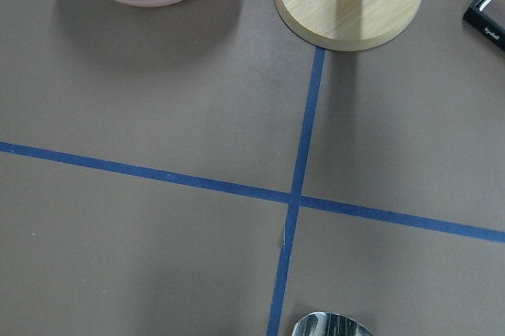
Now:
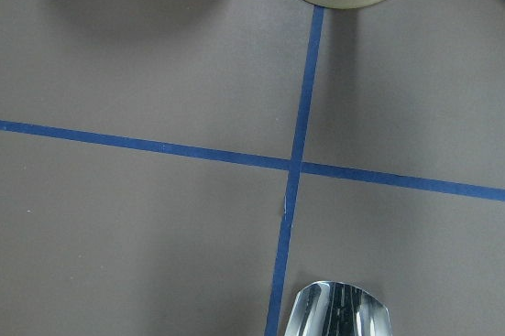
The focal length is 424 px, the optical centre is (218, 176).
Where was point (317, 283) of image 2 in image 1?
[314, 314]
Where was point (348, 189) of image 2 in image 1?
[345, 223]
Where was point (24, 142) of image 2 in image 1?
[31, 166]
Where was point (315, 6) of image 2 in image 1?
[317, 48]
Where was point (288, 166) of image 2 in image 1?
[288, 199]
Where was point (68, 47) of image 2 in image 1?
[78, 75]
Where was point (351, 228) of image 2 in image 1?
[346, 261]
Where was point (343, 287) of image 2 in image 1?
[338, 318]
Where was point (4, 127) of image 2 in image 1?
[11, 150]
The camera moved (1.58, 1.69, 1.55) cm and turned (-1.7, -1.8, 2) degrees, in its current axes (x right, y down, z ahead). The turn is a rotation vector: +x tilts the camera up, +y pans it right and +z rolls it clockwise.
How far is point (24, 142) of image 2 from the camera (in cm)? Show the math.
Match in image 1: (31, 166)
Lens distortion: small
Corrected for the turn = (31, 166) rotated by (1.7, 1.8, -2) degrees = (46, 160)
Parallax in x = 46 − 24 = 22 px
Pixels from centre = 46 − 218 = -172 px
Depth = (focal length × move right − pixels from centre × move ahead) / parallax = (424 × 1.58 − (-172) × 1.55) / 22 = (669.92 − (-266.6)) / 22 = 936.52 / 22 = 42.6 cm
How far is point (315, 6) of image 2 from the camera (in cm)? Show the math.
Match in image 1: (317, 48)
Lens distortion: small
Corrected for the turn = (317, 48) rotated by (1.7, 1.8, -2) degrees = (327, 29)
Parallax in y = 29 − 6 = 23 px
Pixels from centre = 29 − 176 = -147 px
Depth = (focal length × move down − pixels from centre × move ahead) / parallax = (424 × 1.69 − (-147) × 1.55) / 23 = (716.56 − (-227.85)) / 23 = 944.41 / 23 = 41.1 cm
